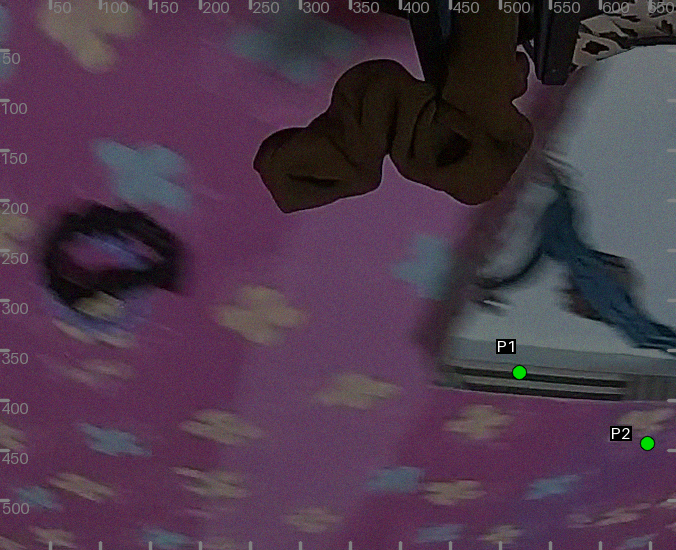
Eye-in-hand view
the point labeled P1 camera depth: 33.7 centimetres
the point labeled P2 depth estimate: 45.4 centimetres
